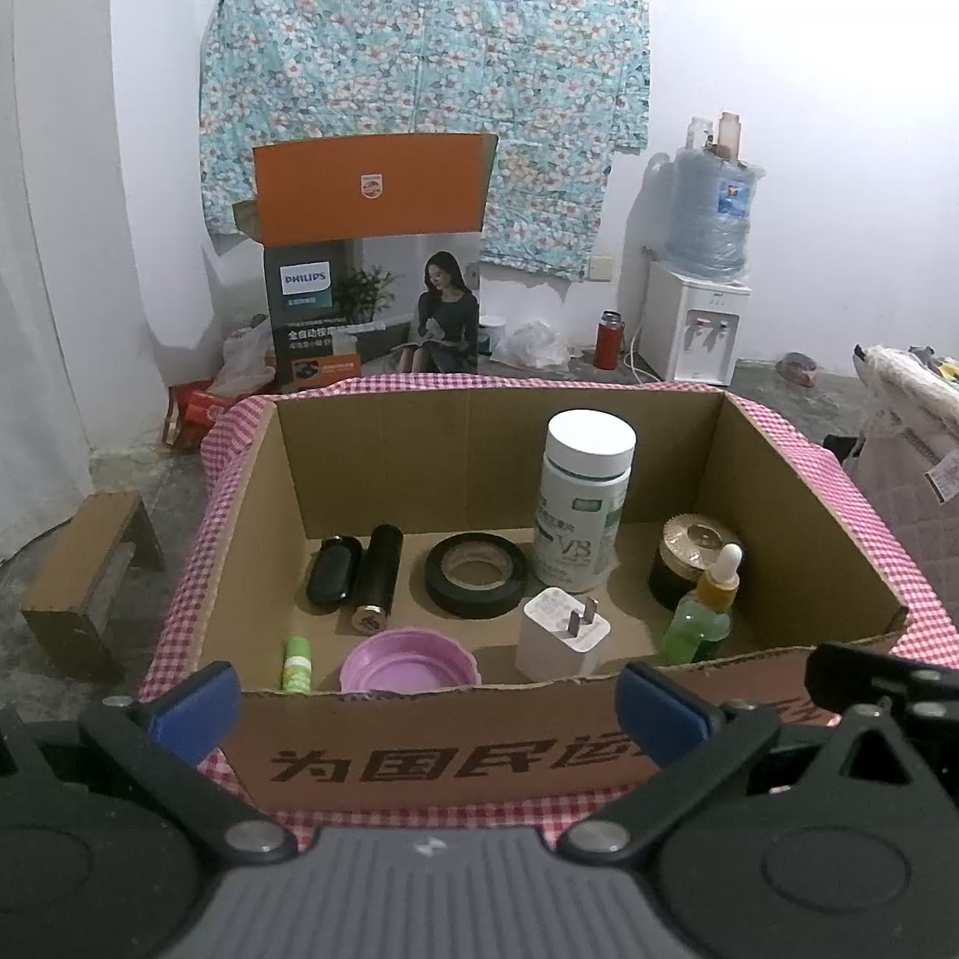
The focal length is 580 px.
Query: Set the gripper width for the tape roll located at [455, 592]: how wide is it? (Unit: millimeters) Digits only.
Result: 64
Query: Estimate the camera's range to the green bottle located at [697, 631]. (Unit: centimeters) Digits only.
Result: 27.7
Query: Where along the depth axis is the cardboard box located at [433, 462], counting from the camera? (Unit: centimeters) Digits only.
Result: 37.6
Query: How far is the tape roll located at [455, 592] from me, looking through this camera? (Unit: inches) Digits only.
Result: 13.8
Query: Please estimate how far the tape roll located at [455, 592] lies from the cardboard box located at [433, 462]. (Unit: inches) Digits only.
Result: 3.4
